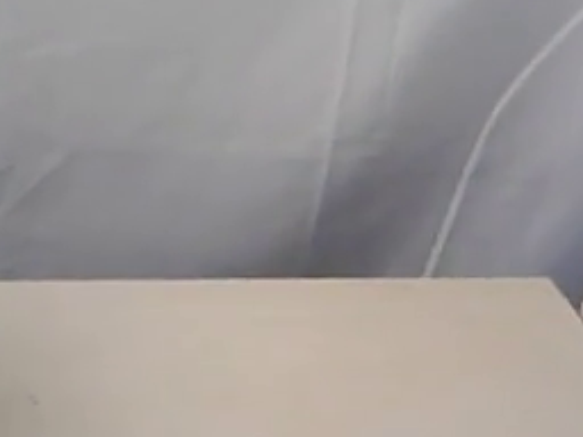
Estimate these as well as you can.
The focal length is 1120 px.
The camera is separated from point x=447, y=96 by 746 mm.
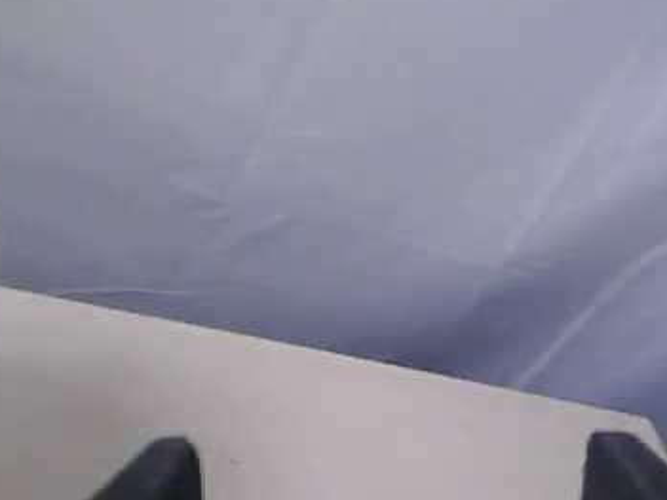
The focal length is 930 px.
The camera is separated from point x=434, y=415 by 601 mm.
